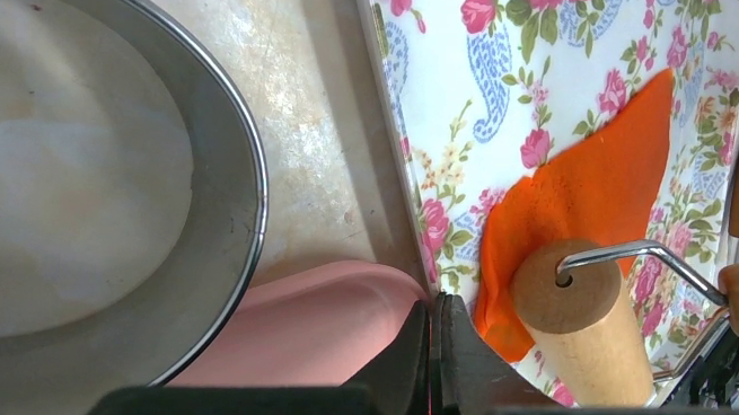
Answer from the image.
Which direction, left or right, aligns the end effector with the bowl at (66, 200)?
left

